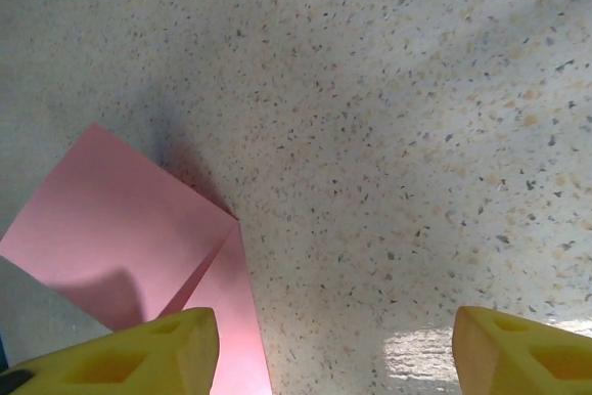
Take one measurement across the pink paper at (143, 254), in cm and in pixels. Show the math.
Real size ≈ 14.6 cm
Endpoints: (43, 184), (259, 335)
Apparent size = sqrt((259 - 43)^2 + (335 - 184)^2) = 264 px
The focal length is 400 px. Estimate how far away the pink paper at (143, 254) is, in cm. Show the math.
Distance from the camera = focal length * real size / apparent size = 400 * 14.6 / 264 = 22.1 cm
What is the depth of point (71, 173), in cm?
20.3
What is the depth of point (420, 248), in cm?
17.2
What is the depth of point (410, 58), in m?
0.163
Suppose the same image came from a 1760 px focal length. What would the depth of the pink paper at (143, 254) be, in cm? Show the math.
Distance from the camera = focal length * real size / apparent size = 1760 * 14.6 / 264 = 97.3 cm
